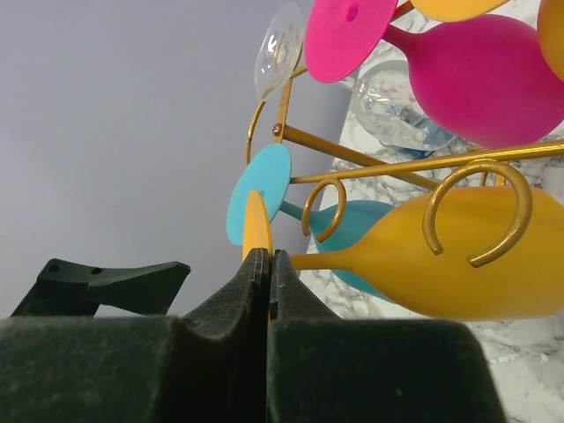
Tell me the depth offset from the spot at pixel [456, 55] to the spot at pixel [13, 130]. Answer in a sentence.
Taking the spot at pixel [456, 55] as the reference, the spot at pixel [13, 130] is farther away by 32.8 centimetres.
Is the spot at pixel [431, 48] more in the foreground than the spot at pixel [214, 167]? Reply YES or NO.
YES.
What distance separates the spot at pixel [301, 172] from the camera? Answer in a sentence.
Measured from the camera, the spot at pixel [301, 172] is 78.9 centimetres away.
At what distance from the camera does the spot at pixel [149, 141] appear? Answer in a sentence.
The distance from the camera to the spot at pixel [149, 141] is 64.0 centimetres.
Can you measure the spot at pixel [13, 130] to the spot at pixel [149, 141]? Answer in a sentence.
The spot at pixel [13, 130] and the spot at pixel [149, 141] are 20.5 centimetres apart.
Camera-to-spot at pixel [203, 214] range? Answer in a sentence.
The photo places the spot at pixel [203, 214] at a depth of 70.8 centimetres.
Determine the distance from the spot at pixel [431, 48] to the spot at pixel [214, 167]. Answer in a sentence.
The distance of the spot at pixel [431, 48] from the spot at pixel [214, 167] is about 53.6 centimetres.
